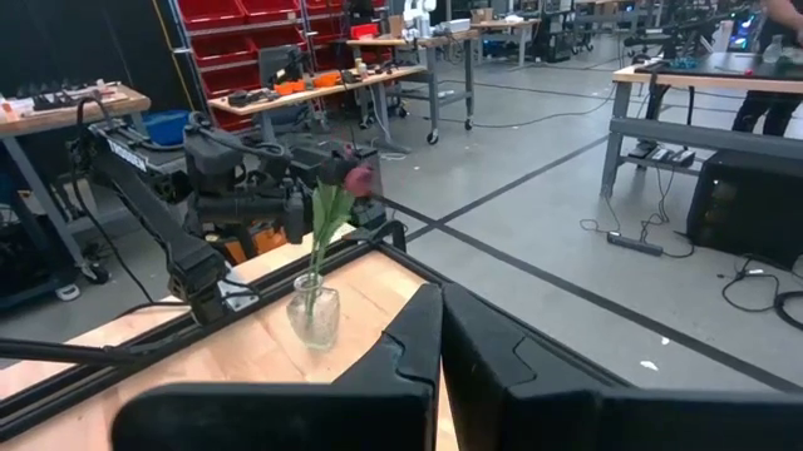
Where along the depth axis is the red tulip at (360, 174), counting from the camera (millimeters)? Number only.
527

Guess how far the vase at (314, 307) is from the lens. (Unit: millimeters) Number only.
646

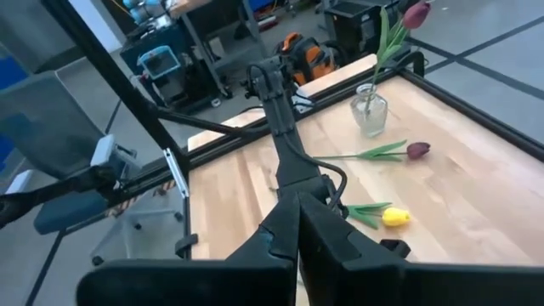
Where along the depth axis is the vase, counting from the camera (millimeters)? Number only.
663

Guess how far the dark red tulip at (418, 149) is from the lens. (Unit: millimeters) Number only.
592

